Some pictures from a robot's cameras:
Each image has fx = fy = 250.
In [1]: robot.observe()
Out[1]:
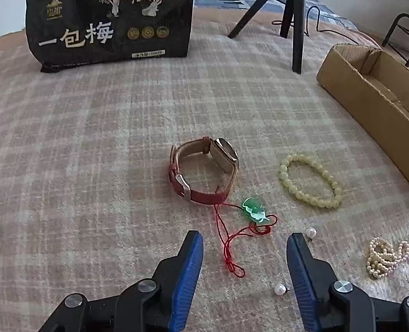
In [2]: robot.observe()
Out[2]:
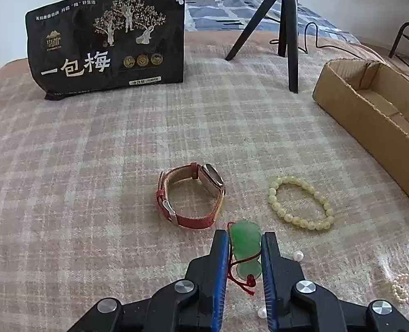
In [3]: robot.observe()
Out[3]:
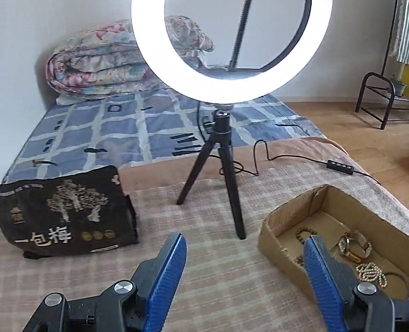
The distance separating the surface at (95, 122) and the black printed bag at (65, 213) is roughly 55.1 cm.
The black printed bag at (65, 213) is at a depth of 32.7 cm.
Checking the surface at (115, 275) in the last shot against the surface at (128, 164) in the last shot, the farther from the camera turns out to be the surface at (128, 164) in the last shot.
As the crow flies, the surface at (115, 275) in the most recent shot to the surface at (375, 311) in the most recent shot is 35.8 cm.
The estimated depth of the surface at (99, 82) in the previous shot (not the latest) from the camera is 32.8 cm.
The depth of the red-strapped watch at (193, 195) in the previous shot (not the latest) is 22.8 cm.
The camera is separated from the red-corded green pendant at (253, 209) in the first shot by 20.0 cm.
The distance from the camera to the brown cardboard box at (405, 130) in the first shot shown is 21.4 cm.
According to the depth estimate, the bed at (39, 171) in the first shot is 20.5 cm from the camera.
